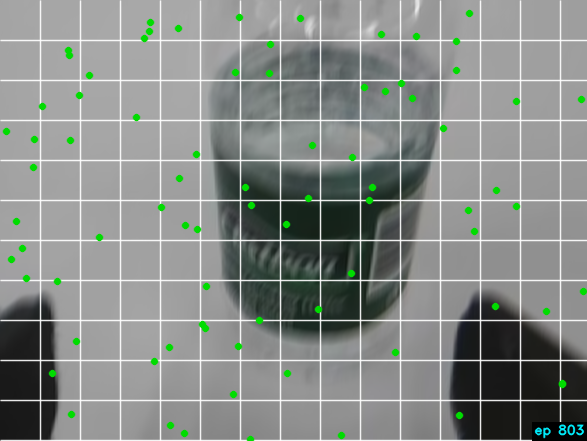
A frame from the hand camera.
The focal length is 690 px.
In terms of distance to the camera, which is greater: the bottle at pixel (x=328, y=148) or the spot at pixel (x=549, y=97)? The spot at pixel (x=549, y=97) is deeper.
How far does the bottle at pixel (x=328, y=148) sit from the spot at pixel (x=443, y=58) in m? The distance is about 0.216 m.
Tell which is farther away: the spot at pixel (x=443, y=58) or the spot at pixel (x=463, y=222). The more distant is the spot at pixel (x=443, y=58).
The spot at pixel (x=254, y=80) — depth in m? About 0.150 m from the camera.
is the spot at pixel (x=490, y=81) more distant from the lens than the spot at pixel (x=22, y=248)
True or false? True
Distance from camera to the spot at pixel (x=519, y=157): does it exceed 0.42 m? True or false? False
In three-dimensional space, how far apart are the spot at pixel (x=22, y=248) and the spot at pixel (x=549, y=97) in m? About 0.240 m.
